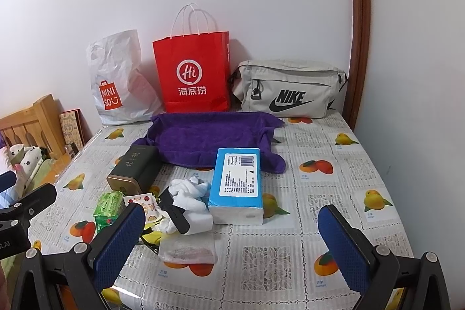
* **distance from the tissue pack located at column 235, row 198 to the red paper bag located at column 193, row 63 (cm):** 45.6
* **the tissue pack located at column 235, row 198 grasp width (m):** 0.085
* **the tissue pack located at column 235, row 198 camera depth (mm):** 326
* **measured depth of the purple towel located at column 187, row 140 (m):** 0.569
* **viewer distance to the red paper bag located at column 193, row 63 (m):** 0.598
